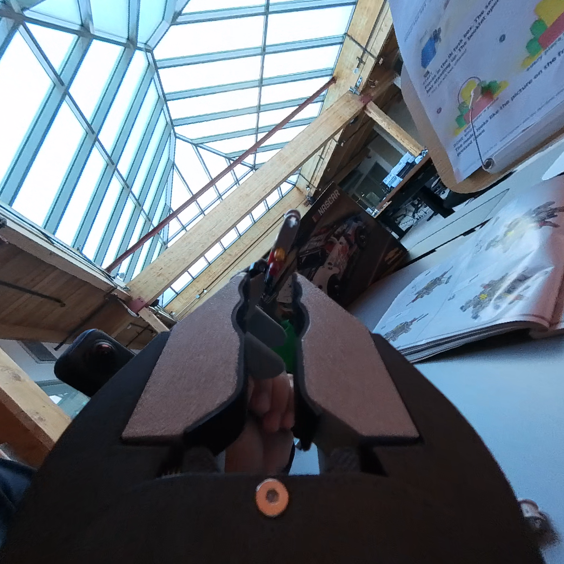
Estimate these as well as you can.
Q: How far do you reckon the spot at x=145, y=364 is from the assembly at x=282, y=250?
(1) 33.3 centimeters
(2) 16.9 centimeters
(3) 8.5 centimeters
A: (3) 8.5 centimeters
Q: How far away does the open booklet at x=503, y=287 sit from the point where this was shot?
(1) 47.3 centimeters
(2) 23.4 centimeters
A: (2) 23.4 centimeters
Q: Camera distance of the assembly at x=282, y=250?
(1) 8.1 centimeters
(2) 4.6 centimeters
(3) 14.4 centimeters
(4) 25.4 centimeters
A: (3) 14.4 centimeters
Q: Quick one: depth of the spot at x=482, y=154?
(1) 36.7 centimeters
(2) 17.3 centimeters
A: (1) 36.7 centimeters
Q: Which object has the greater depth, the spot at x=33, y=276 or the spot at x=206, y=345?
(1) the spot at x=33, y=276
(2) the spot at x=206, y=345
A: (1) the spot at x=33, y=276
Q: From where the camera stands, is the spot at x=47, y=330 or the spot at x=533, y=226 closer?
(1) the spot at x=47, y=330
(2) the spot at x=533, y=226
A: (2) the spot at x=533, y=226
